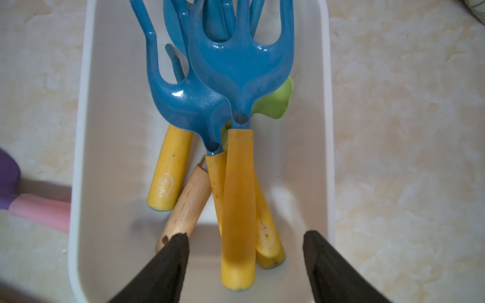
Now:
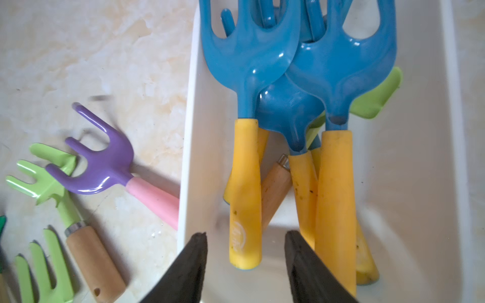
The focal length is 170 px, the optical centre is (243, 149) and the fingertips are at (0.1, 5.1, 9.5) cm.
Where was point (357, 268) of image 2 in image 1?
[265, 255]
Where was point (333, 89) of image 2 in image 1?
[240, 90]
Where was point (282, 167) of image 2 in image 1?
[202, 169]
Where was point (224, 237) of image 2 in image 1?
[148, 243]
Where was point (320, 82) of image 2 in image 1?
[228, 83]
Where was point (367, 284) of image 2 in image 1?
[273, 267]
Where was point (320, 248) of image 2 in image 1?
[228, 243]
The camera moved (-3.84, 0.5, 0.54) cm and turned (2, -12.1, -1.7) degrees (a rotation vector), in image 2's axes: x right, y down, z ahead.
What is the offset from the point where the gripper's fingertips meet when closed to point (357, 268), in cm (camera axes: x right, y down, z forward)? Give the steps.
In image 1: (265, 255)
Lens distortion: small
Corrected for the turn = (265, 255) rotated by (-2, 12.1, 1.7) degrees = (301, 270)
Disparity in x = 301 − 357 = -56 px
Pixels from centre = 301 − 243 = 58 px
Depth = (focal length × move right − pixels from centre × move ahead) / disparity = (170 × (-3.84) − 58 × 0.54) / (-56) = (-652.8 − 31.32) / (-56) = -684.12 / (-56) = 12.2 cm
Right of the camera ≈ 8.2 cm
Down from the camera ≈ 8.0 cm
From the fingertips = (right, down, depth) − fingertips = (8.2, 8.0, 12.2) − (0.1, 5.1, 9.5) = (8.1, 2.9, 2.7) cm
Between the fingers? no
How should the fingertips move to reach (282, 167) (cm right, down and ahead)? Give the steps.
In image 1: (202, 169)
Lens distortion: small
Corrected for the turn = (202, 169) rotated by (-2, 12.1, 1.7) degrees = (238, 174)
Disparity in x = 238 − 282 = -44 px
Pixels from centre = 238 − 243 = -5 px
Depth = (focal length × move right − pixels from centre × move ahead) / disparity = (170 × (-3.84) − (-5) × 0.54) / (-44) = (-652.8 − (-2.7)) / (-44) = -650.1 / (-44) = 14.8 cm
Right of the camera = (x − centre x) × depth / focal length = (282 − 243) × 14.8 / 170 = 3.4 cm
Down from the camera = (y − centre y) × depth / focal length = (167 − 149) × 14.8 / 170 = 1.6 cm
From the fingertips = (right, down, depth) − fingertips = (3.4, 1.6, 14.8) − (0.1, 5.1, 9.5) = (3.3, -3.5, 5.3) cm
Between the fingers? no
